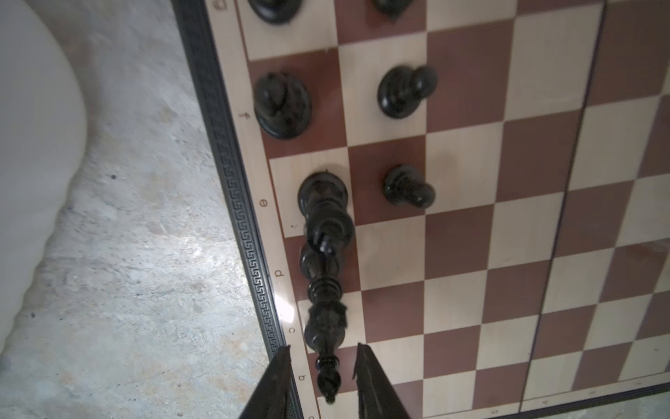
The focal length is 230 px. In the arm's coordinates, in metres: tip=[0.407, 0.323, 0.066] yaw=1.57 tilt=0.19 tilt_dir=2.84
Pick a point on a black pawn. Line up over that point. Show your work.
Black pawn: at (406, 188)
Going straight down, the gripper lands at: (319, 360)
Gap right in the picture ≈ 0.032 m
Gap up in the picture ≈ 0.063 m
Picture right, in the arm's axes = (cos(yaw), sin(yaw)) = (cos(1.57), sin(1.57)) = (0.001, 1.000)
Picture up, in the arm's axes = (-sin(yaw), cos(yaw)) = (-1.000, 0.001)
Move = gap right · picture right + gap up · picture up = 0.032 · (0.001, 1.000) + 0.063 · (-1.000, 0.001) = (-0.063, 0.032) m
Target = tip + move = (0.407, 0.323) + (-0.063, 0.032) = (0.344, 0.355) m
Length of the move = √((-0.063)² + 0.032²) = 0.071 m
Lined up before moving (within 0.02 m)? 0.071 ≥ 0.02, so no
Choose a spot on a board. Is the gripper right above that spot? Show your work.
Board: at (506, 299)
Going straight down, the gripper lands at: (319, 360)
Gap right in the picture ≈ 0.098 m
Gap up in the picture ≈ 0.006 m
Picture right, in the arm's axes = (cos(yaw), sin(yaw)) = (cos(1.57), sin(1.57)) = (0.001, 1.000)
Picture up, in the arm's axes = (-sin(yaw), cos(yaw)) = (-1.000, 0.001)
Move = gap right · picture right + gap up · picture up = 0.098 · (0.001, 1.000) + 0.006 · (-1.000, 0.001) = (-0.006, 0.098) m
Target = tip + move = (0.407, 0.323) + (-0.006, 0.098) = (0.401, 0.421) m
Length of the move = √((-0.006)² + 0.098²) = 0.098 m
Lined up (within 0.02 m)? 0.098 ≥ 0.02, so no
